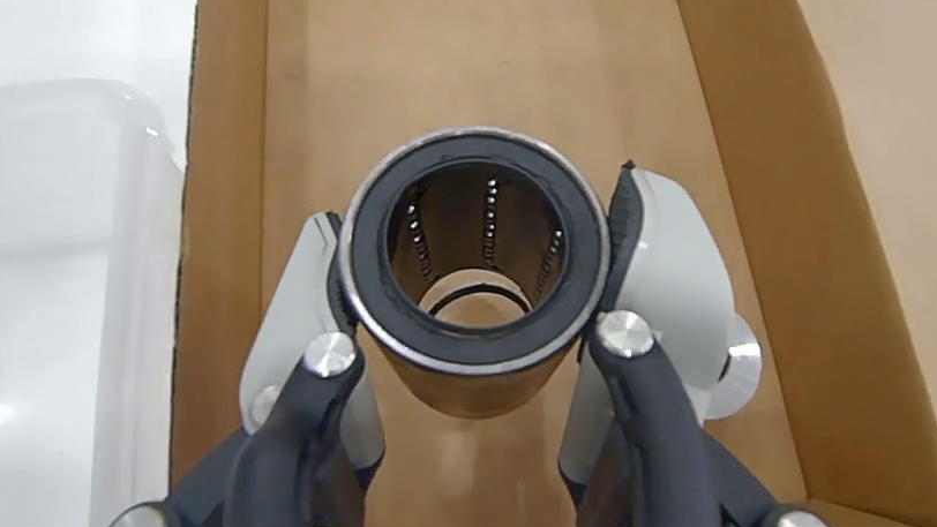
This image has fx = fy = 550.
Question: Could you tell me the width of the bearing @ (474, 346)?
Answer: 2.0 inches

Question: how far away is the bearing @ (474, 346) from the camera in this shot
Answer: 3.9 inches

